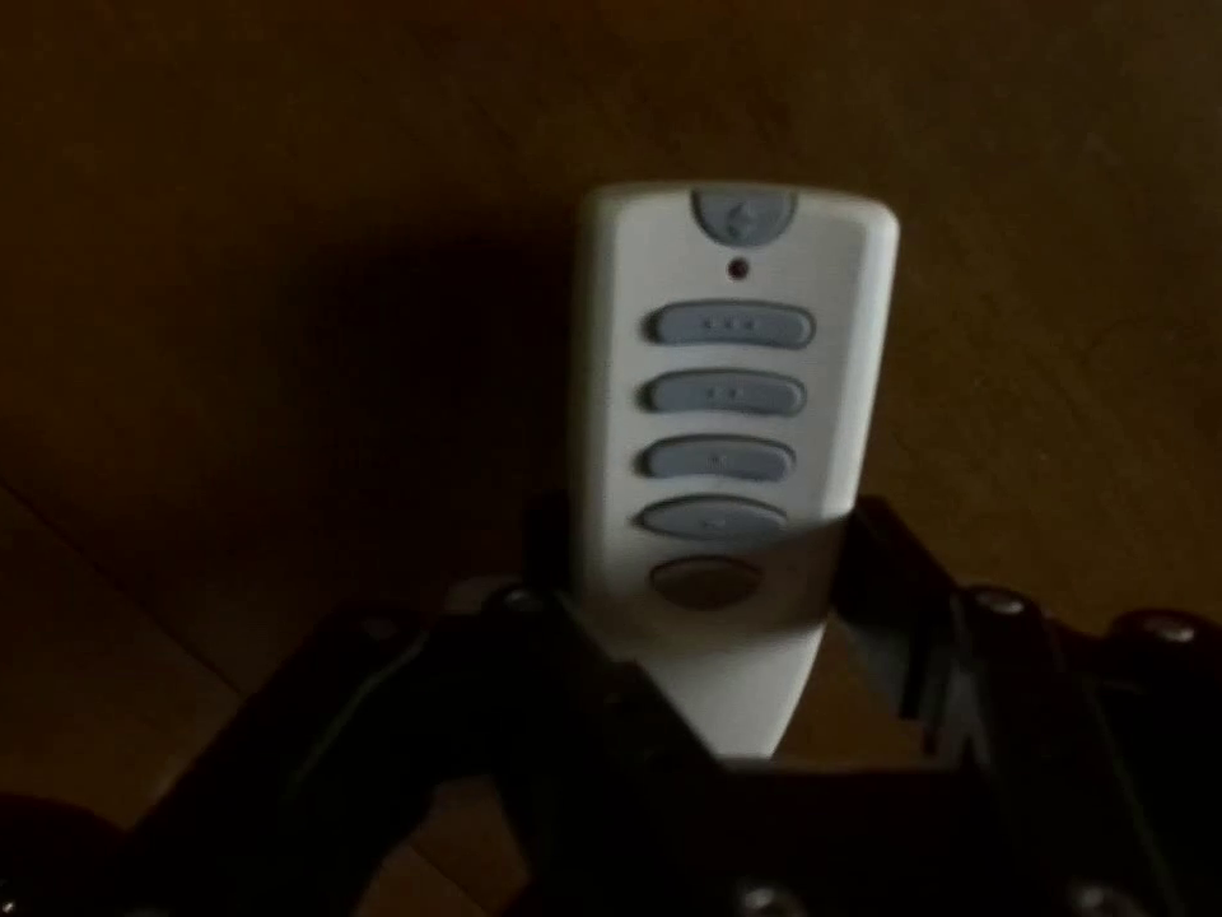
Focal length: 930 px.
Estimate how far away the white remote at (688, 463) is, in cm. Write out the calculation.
True span ≈ 4.7 cm
Edge pixels: (569, 449), (858, 485)
Span in the image = √((858 - 569)² + (485 - 449)²) = 291 px
Distance from the camera = focal length · true span / span in the image = 930 · 4.7 / 291 = 15.0 cm
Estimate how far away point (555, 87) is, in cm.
16.8
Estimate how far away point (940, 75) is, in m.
0.165
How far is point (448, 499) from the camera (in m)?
0.203
